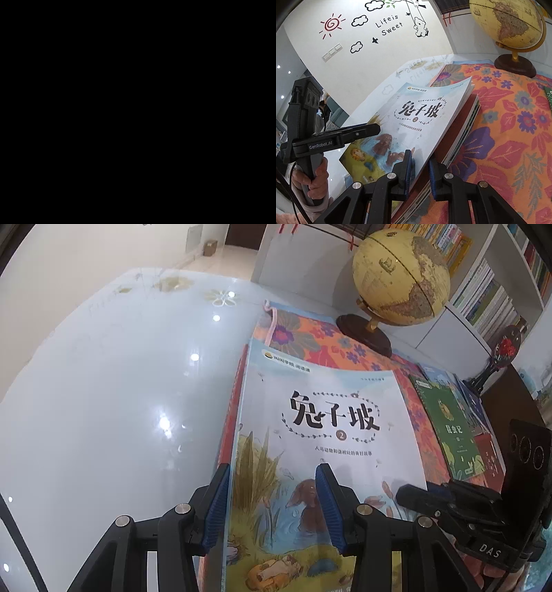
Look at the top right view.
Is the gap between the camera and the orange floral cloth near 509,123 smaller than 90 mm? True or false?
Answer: false
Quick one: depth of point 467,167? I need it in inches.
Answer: 4.7 in
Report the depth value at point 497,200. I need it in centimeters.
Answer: 3.9 cm
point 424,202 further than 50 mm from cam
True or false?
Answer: true
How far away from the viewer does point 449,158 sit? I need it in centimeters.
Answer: 12.5 cm
